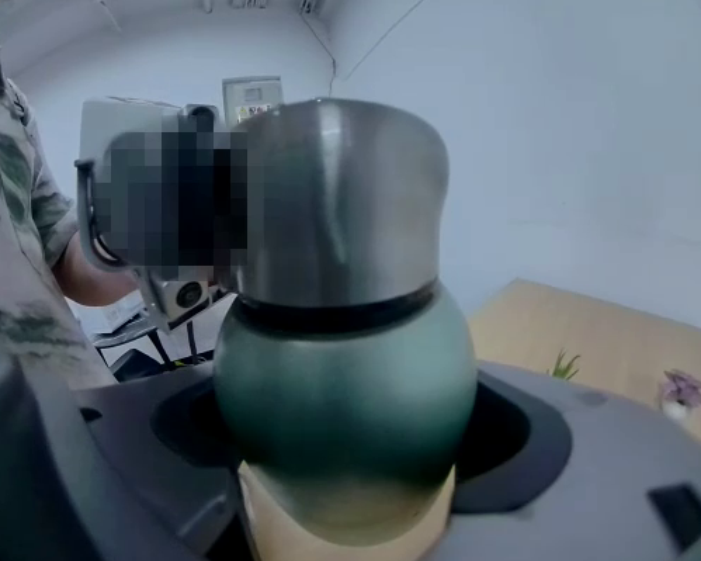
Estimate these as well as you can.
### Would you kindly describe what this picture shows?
A rounded green container with a silver metallic top is seen close up between the dark parts of a gripper, with a person, a table and small plants in a white-walled room behind it.

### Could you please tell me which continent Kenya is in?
Africa.

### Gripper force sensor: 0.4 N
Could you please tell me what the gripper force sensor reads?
The gripper force sensor reads 0.4 N.

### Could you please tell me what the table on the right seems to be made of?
It seems to be made of light-coloured wood.

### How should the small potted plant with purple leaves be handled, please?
Gently, by its pot.

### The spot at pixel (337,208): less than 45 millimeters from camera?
No

